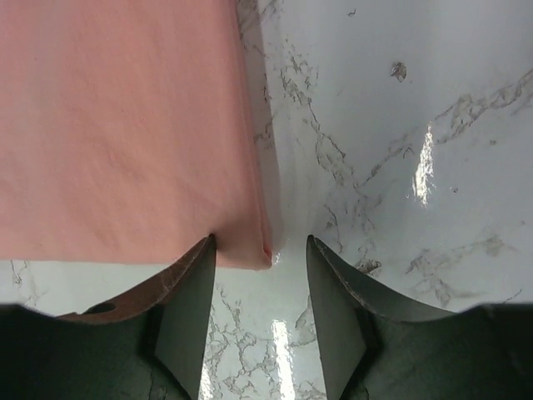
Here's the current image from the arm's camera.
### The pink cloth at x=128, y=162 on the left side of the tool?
yes

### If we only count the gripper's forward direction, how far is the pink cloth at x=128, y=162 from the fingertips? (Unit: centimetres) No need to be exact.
3

